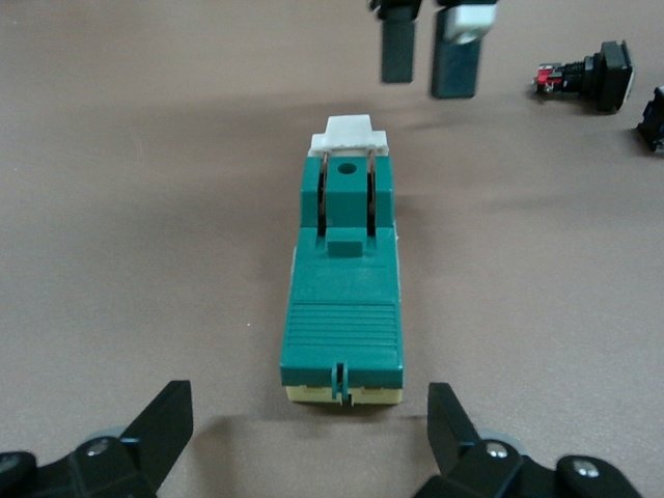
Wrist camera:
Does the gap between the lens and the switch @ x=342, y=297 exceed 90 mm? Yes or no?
yes

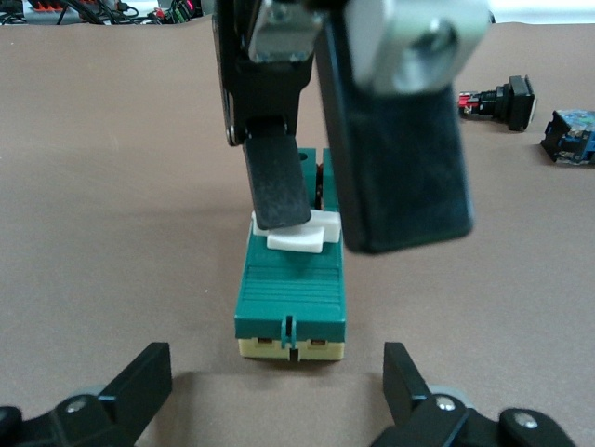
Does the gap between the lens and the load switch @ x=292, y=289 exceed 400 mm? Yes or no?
no

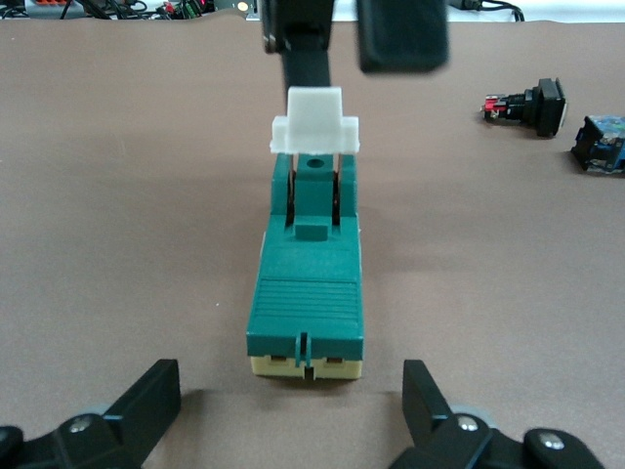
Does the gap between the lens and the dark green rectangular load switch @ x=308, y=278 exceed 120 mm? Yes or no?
yes

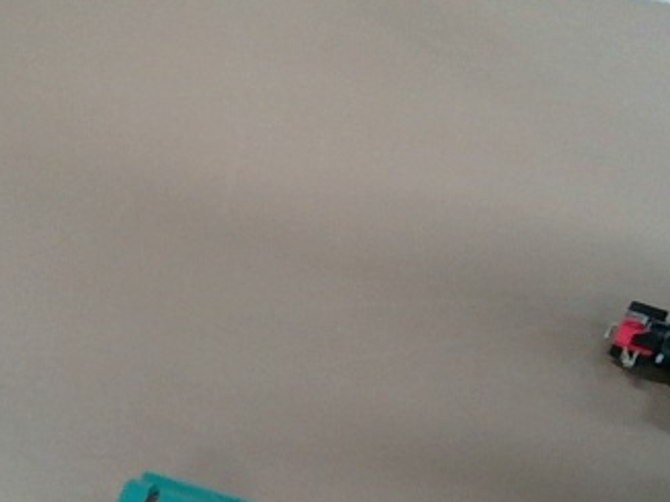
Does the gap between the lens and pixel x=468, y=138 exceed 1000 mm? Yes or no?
no

